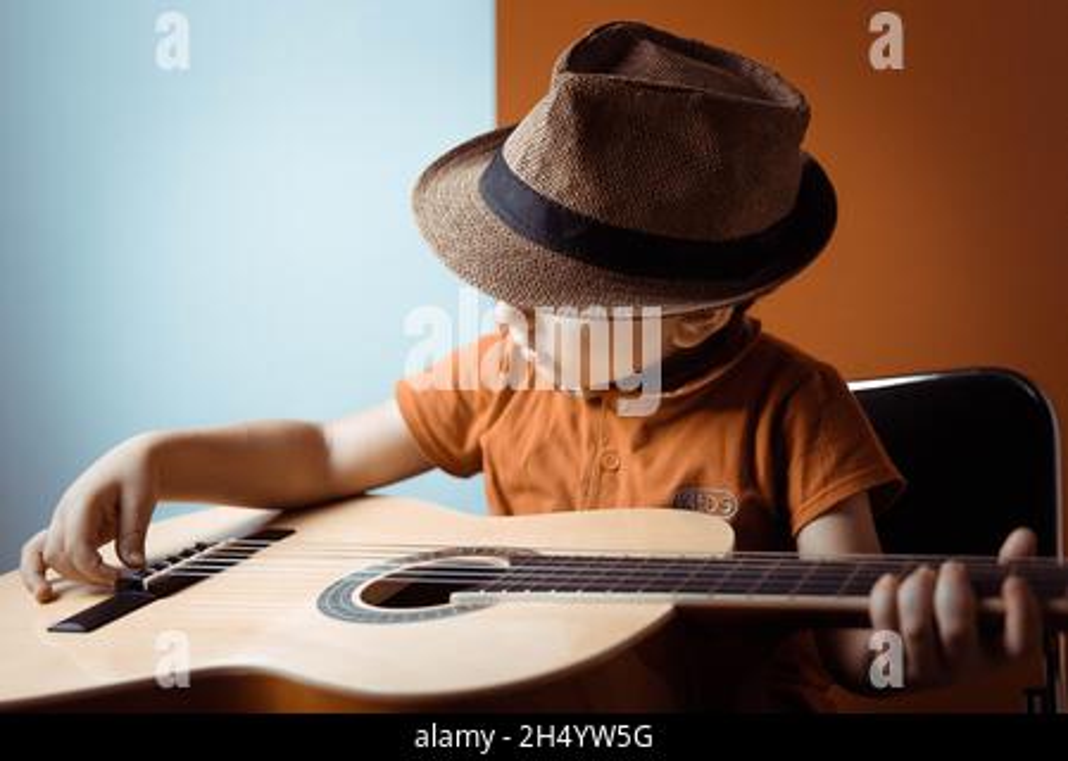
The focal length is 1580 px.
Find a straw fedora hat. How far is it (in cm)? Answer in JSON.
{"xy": [636, 184], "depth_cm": 87.7}
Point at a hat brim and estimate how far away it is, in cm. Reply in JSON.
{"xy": [569, 274], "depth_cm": 88.1}
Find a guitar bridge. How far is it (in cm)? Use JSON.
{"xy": [170, 579], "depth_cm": 97.8}
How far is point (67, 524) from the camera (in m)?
0.979
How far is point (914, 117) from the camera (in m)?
1.285
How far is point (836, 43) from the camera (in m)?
1.293
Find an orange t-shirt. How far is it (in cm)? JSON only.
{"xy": [667, 455], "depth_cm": 101.2}
